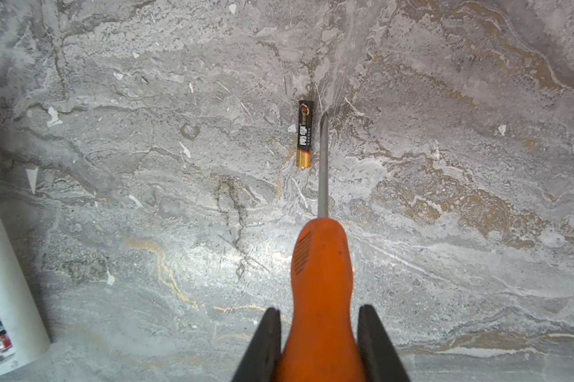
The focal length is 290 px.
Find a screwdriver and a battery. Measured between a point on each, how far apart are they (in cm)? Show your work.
Screwdriver: at (323, 262), depth ≈ 9.4 cm
Battery: at (304, 135), depth ≈ 19.7 cm
Difference in the image plane ≈ 4.7 cm
Depth difference = 19.7 − 9.4 = 10.3 cm
Total distance = √(difference in the image plane² + depth difference²) = √(4.7² + 10.3²) = 11.3 cm
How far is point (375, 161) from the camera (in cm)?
20.4
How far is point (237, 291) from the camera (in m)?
0.223
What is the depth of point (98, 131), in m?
0.215
